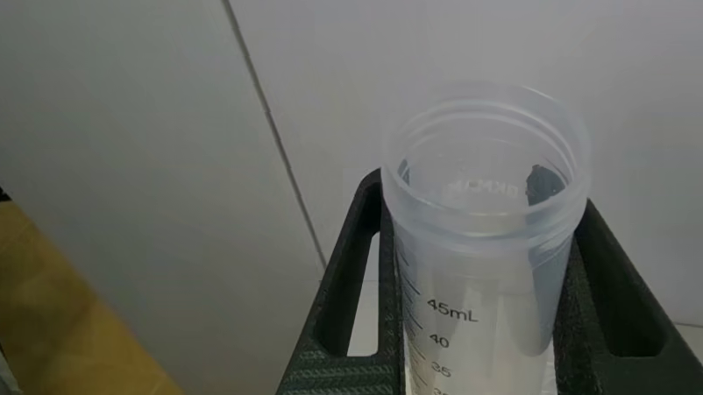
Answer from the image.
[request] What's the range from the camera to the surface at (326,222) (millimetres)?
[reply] 517
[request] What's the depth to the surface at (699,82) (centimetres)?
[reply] 29.5
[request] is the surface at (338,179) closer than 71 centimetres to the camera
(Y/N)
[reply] Y
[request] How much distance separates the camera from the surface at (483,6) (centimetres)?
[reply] 31.3
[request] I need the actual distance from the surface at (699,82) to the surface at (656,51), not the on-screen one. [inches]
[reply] 1.2
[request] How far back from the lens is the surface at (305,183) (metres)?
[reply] 0.487
